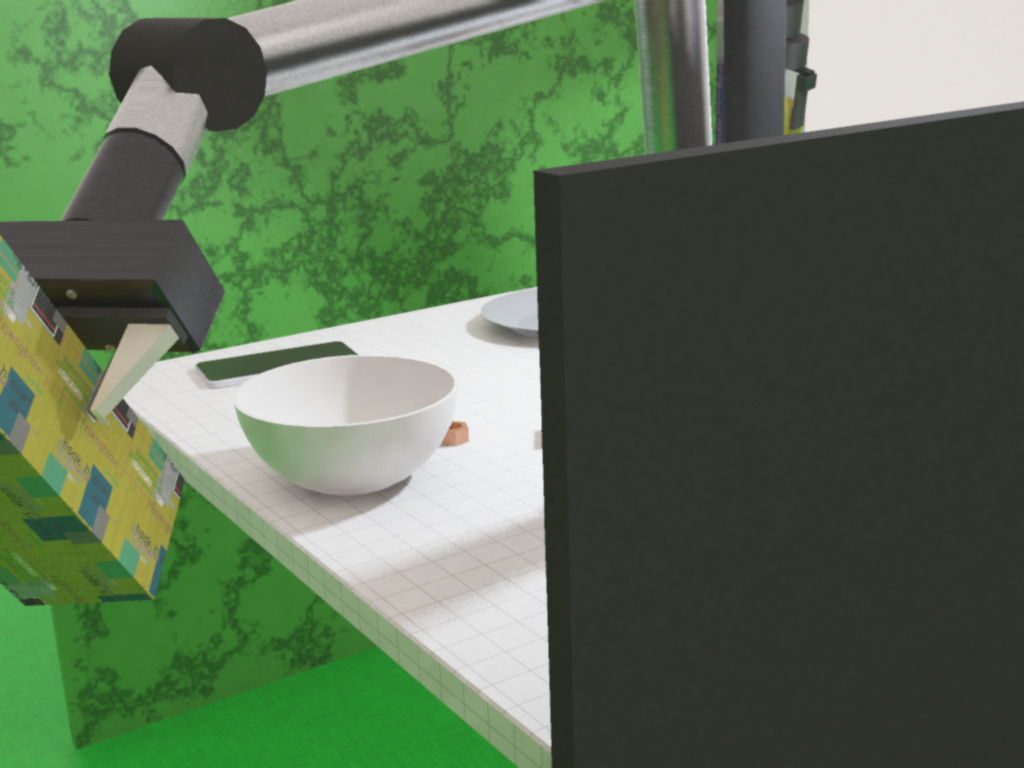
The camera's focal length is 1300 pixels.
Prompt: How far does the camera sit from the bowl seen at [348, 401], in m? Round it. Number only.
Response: 1.1

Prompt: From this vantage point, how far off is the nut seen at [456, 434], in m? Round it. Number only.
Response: 1.1

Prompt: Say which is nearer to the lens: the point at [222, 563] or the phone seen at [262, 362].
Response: phone seen at [262, 362]

